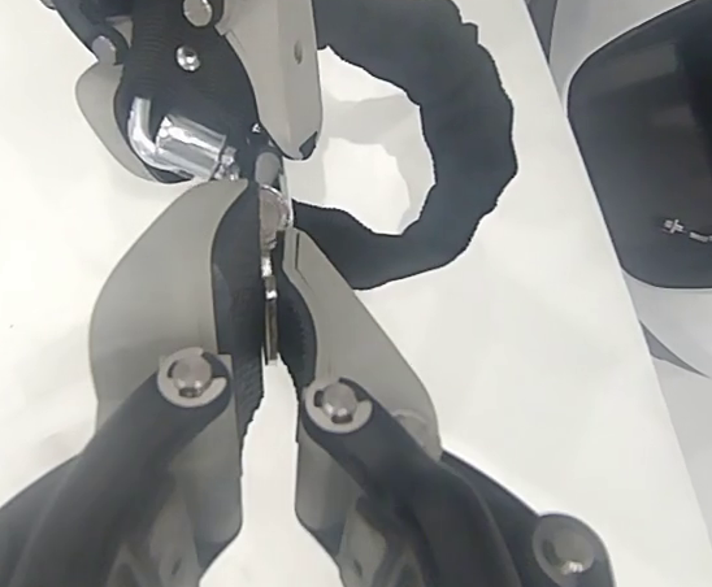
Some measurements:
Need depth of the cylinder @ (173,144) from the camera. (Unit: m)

0.155m.

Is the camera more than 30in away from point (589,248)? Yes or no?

No.

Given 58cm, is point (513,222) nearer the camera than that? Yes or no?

Yes.

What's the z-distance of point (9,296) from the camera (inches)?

13.7in.

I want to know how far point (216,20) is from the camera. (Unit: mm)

143mm.

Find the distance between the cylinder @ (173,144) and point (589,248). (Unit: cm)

25.6cm.

